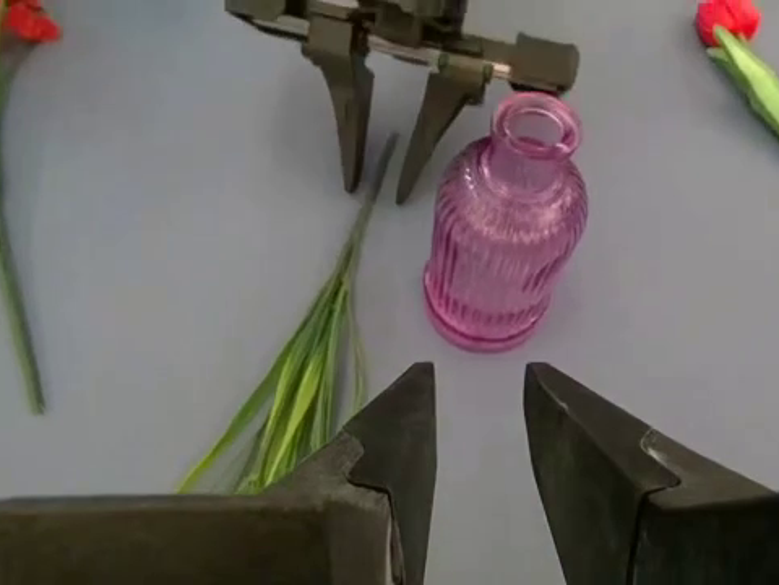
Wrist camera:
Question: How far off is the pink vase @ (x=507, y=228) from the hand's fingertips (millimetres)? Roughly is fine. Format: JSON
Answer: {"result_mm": 101}

